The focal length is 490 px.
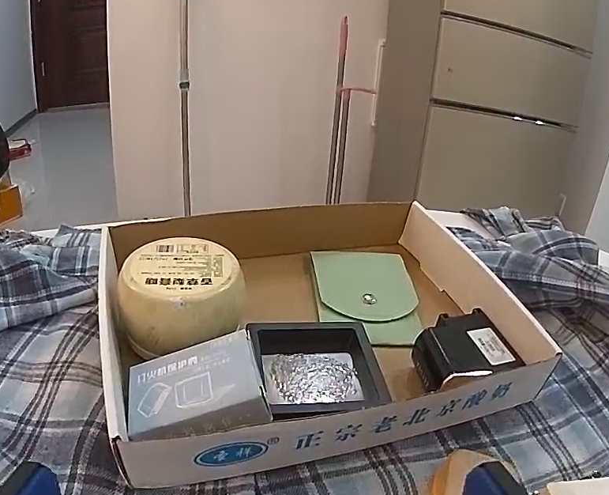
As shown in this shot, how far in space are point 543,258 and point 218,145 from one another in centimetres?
147.4

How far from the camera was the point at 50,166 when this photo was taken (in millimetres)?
2637

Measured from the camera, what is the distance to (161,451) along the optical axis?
17.5cm

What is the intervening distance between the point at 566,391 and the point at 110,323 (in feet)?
0.93

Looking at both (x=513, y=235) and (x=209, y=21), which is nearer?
(x=513, y=235)

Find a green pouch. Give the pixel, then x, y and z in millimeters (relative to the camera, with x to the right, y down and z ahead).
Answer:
(367, 293), at (44, 31, 332)

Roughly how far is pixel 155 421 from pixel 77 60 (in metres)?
4.38

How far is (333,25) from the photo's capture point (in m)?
1.56

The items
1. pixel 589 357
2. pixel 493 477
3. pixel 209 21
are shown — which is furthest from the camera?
pixel 209 21

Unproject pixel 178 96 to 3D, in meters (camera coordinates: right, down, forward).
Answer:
(-0.425, -0.537, 1.597)

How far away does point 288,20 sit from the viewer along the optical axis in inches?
60.42

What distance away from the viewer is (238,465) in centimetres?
19.6

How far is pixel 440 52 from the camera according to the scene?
1195 millimetres

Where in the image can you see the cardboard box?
[328, 436]

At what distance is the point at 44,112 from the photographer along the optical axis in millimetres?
3875

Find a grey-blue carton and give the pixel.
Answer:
[197,392]

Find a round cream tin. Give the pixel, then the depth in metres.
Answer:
[182,297], 0.239 metres

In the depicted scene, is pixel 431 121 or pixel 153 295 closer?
pixel 153 295

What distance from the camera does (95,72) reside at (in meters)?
3.81

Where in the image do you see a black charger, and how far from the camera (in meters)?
[466, 353], 0.254 meters

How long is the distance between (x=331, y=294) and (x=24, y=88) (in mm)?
4252

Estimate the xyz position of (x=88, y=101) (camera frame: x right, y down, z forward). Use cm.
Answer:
(-187.9, -136.9, 392.2)
